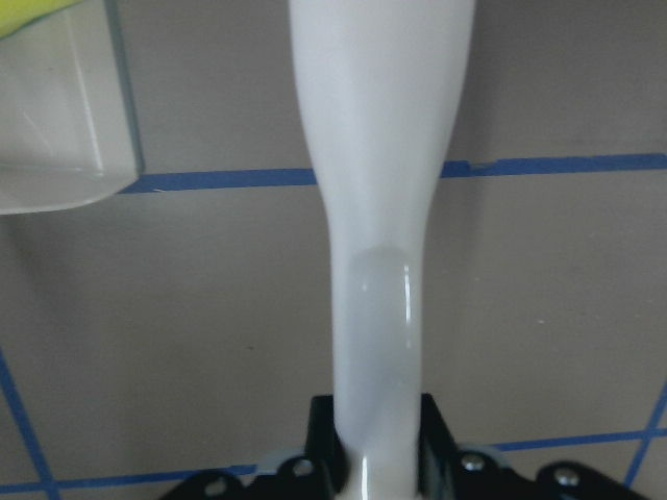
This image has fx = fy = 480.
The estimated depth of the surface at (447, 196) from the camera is 28.3 centimetres.
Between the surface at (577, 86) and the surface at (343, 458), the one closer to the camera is the surface at (343, 458).
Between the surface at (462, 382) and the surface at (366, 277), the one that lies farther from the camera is the surface at (462, 382).
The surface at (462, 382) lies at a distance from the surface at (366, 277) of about 26.2 centimetres.
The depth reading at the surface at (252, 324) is 31.4 centimetres.
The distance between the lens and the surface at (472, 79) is 25.3 centimetres.
